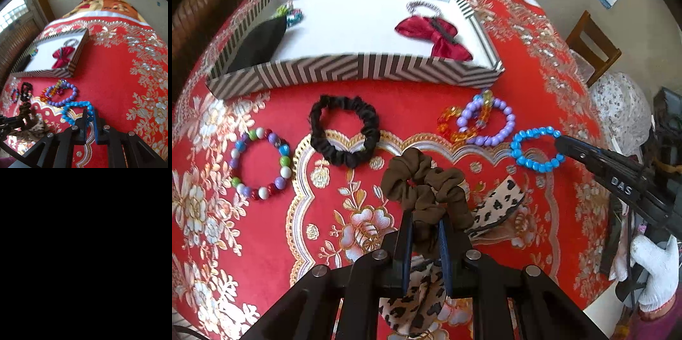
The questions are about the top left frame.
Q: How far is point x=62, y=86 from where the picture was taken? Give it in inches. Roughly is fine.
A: Looks like 7 in.
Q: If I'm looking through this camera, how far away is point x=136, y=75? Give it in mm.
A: Its depth is about 160 mm.
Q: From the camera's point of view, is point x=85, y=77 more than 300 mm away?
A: No
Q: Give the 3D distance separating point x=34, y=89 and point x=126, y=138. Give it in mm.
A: My estimate is 245 mm.
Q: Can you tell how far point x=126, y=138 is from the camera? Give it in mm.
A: Approximately 55 mm.
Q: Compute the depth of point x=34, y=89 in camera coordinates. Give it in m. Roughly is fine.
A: I'd estimate 0.21 m.
